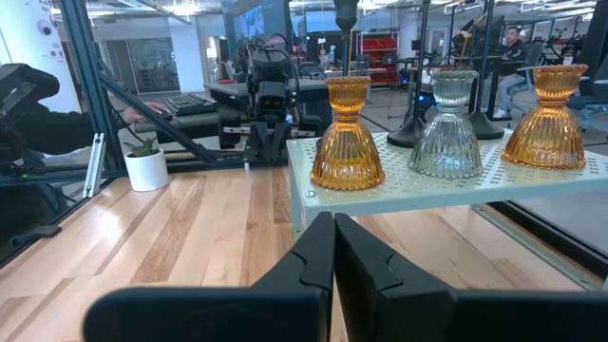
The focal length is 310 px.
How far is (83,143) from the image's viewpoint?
2.364ft

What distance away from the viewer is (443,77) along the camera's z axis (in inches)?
10.82

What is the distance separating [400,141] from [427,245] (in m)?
0.151

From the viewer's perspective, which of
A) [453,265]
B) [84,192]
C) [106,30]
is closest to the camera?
[453,265]

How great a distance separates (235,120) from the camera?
58.6cm

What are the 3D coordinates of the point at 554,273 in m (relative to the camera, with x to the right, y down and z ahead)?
(0.288, 0.115, 0.354)

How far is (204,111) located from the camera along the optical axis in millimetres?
1117

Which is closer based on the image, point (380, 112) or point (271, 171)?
point (271, 171)

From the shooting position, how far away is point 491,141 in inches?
15.03

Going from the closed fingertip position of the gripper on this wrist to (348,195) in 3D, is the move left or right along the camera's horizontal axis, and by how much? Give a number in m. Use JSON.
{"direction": "right", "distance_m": 0.025}

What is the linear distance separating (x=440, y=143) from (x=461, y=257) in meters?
0.183

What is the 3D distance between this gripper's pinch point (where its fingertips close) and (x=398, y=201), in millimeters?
147

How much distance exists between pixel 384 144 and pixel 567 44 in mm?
5497

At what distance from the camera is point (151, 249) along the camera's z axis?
0.434 m

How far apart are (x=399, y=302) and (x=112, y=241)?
51.1 centimetres

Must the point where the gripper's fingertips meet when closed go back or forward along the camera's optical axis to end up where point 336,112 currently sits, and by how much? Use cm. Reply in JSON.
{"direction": "forward", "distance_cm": 16.0}

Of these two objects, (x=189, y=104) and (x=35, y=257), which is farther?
(x=189, y=104)

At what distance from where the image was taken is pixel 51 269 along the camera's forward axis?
15.77 inches

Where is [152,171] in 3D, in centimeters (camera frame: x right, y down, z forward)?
(-31.0, -0.4, 63.1)

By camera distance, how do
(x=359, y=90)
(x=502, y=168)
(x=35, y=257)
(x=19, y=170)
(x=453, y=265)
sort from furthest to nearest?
(x=19, y=170)
(x=35, y=257)
(x=453, y=265)
(x=502, y=168)
(x=359, y=90)

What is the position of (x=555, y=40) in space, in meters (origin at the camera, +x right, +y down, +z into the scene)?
(3.491, -1.851, 4.282)

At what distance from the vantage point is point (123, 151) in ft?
2.341

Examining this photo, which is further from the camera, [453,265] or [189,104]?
[189,104]

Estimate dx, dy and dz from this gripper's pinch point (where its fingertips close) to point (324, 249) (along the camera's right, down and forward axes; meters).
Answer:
(-0.006, 0.000, -0.033)

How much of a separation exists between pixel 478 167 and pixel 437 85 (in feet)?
0.276

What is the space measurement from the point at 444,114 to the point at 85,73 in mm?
688

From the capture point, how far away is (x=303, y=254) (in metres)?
0.073
